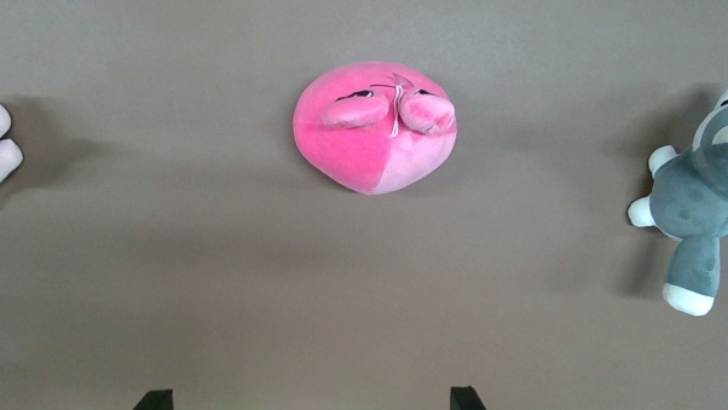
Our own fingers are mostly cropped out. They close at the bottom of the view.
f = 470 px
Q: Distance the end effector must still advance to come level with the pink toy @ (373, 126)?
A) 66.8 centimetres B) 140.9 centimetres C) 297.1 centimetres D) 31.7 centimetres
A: D) 31.7 centimetres
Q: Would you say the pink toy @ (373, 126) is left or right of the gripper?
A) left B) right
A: B) right
